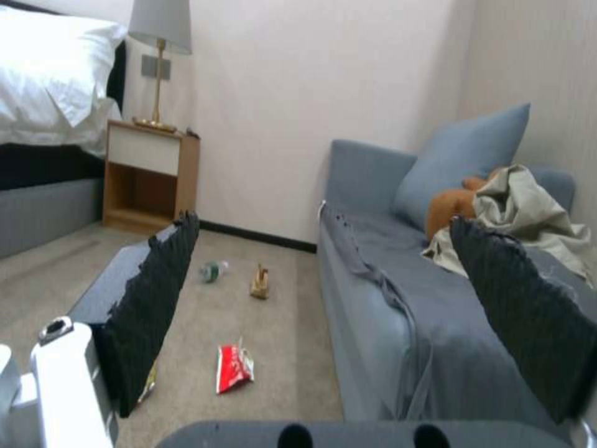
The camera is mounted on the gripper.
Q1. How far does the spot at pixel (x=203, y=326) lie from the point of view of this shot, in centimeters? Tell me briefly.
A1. Maybe 101.5 cm.

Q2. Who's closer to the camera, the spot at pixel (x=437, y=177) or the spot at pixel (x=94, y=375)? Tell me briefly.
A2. The spot at pixel (x=94, y=375), it seems.

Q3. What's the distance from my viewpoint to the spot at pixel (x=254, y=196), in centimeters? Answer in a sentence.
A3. The depth is 198.8 cm.

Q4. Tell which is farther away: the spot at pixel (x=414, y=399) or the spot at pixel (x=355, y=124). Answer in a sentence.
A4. It would be the spot at pixel (x=355, y=124).

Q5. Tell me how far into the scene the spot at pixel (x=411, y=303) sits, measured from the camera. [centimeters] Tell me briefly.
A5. Somewhere near 53.8 cm.

